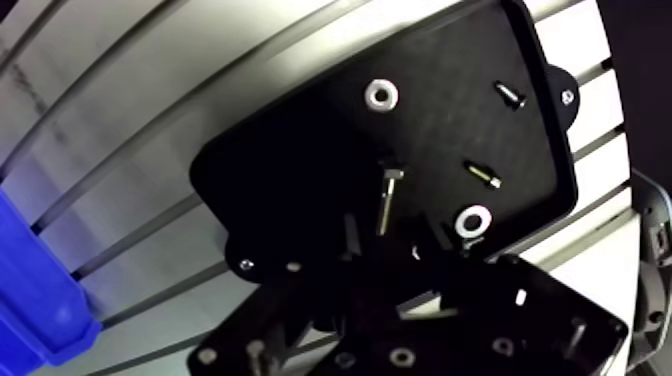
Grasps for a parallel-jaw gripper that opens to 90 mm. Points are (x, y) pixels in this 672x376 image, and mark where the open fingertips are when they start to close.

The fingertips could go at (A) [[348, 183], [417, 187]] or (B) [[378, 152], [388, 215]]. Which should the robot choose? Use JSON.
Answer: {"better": "A", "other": "finger_hits_object"}

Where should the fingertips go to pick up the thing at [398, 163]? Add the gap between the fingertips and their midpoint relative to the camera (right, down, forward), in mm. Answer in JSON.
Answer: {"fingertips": [[359, 199], [407, 198]], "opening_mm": 28, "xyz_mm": [35, 4, 217]}

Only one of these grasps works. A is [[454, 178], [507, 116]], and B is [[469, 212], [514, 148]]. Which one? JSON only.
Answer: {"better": "B", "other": "slips"}

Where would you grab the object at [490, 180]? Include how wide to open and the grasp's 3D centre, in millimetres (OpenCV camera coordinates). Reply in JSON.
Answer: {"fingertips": [[463, 208], [511, 145]], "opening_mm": 48, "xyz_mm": [99, -9, 214]}

